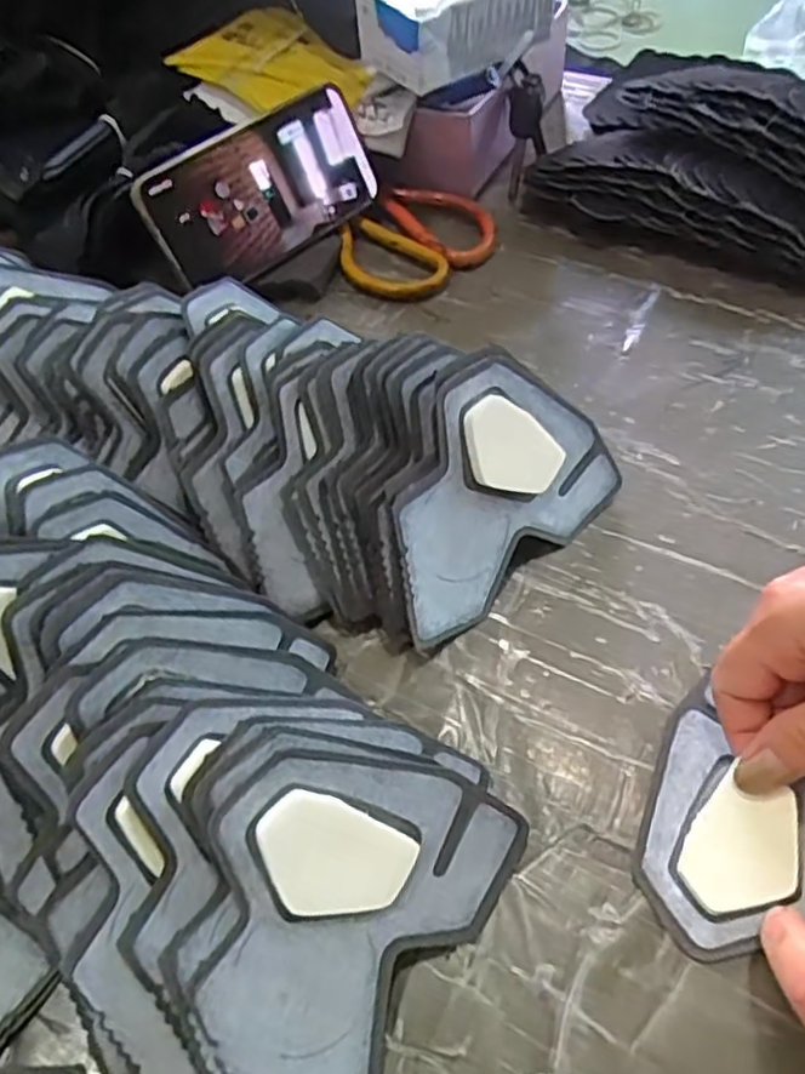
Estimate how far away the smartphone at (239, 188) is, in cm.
46.5
